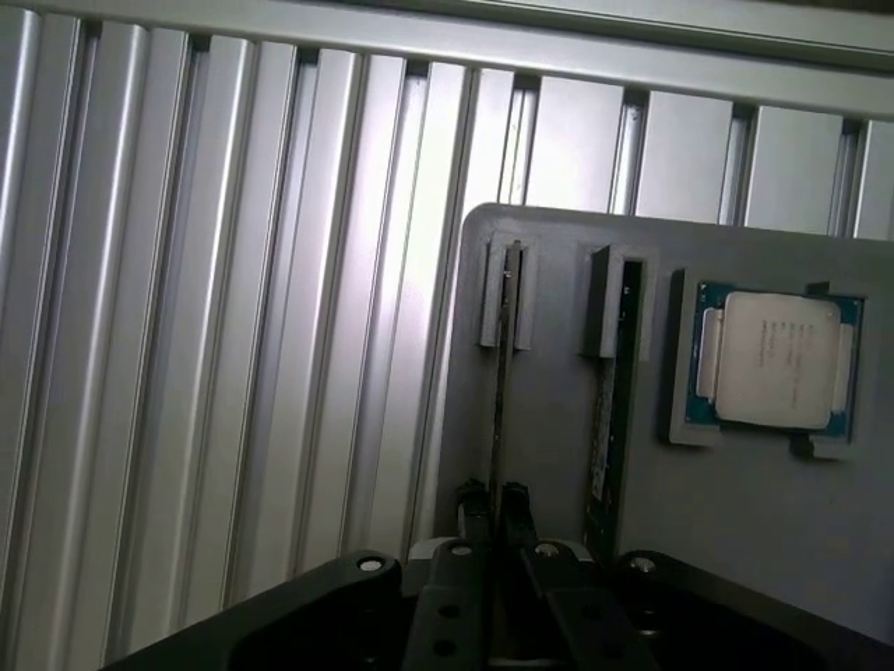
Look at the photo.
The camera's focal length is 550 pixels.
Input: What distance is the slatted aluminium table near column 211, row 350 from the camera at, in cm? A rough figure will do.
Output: Its depth is about 20 centimetres.
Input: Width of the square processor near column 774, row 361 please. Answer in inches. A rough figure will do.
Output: Close to 2 inches.
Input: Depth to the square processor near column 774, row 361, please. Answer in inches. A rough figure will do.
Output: It's about 7 inches away.
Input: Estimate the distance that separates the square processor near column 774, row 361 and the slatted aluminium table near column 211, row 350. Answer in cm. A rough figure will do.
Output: 19 centimetres or so.
